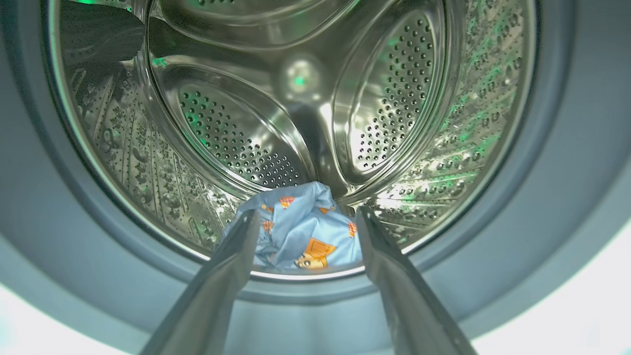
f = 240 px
Which sits further from the lens, the surface at (172,82) or the surface at (325,296)?

surface at (172,82)

Check if the surface at (480,291) is closer to camera than the surface at (311,292).

yes

please estimate depth for the surface at (461,245)
Report lengths in centimetres.

17.5

how far away is the surface at (451,254) from the camera in this shot
Report lengths in centimetres.

18.0

Guess how far the surface at (464,234) is from the lens. Report lengths in centimetres.

17.5

Please compute the straight-line distance between the surface at (325,296) and the surface at (311,292). Report lengths in centimetres.

1.2

